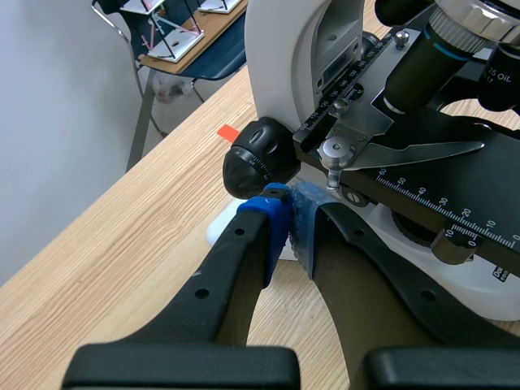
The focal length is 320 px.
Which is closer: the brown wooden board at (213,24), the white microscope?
the white microscope
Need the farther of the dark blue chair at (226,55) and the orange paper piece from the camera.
the dark blue chair
